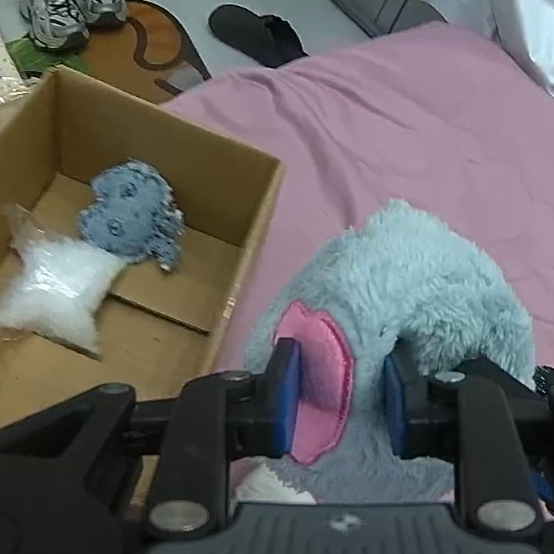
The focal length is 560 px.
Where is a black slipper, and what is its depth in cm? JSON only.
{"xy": [256, 34], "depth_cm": 116.1}
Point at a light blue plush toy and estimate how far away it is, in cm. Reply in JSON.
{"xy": [410, 281], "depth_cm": 14.7}
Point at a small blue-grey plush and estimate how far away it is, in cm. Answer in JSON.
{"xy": [132, 218], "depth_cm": 31.7}
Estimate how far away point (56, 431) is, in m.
0.08
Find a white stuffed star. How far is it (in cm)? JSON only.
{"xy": [57, 296], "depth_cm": 27.1}
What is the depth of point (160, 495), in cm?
6.3
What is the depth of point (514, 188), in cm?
50.5
